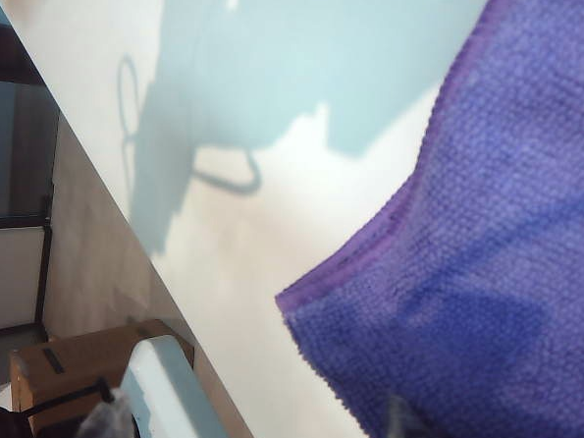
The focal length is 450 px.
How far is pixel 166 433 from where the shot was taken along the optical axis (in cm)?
31.3

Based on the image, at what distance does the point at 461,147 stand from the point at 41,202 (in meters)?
3.434

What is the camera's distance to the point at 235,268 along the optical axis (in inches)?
9.07

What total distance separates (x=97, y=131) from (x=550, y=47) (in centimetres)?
35.4

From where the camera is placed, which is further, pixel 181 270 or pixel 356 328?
pixel 181 270

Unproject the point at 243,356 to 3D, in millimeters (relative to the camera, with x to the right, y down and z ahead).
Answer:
(-25, 71, 230)

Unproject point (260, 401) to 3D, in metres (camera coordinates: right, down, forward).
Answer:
(-0.015, 0.090, 0.221)

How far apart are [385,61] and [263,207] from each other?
8.7 cm

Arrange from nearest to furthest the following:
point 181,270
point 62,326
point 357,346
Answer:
point 357,346, point 181,270, point 62,326

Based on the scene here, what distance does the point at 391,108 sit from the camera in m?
0.150

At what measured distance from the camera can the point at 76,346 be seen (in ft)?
5.142

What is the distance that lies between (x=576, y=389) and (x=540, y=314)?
0.62 inches

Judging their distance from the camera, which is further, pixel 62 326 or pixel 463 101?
pixel 62 326

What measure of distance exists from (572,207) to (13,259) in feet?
11.536

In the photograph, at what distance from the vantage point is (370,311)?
0.111 metres

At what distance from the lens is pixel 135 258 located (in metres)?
1.843

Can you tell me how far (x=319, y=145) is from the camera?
0.177 m

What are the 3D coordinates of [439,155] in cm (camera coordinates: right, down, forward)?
(3.1, -1.3, 9.2)

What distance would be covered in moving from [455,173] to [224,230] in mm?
160

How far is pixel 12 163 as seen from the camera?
9.383 feet

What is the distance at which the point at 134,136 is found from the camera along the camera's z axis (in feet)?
1.027

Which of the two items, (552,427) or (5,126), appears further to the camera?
(5,126)

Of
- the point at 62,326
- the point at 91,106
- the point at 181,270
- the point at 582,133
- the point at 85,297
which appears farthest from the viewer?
the point at 62,326
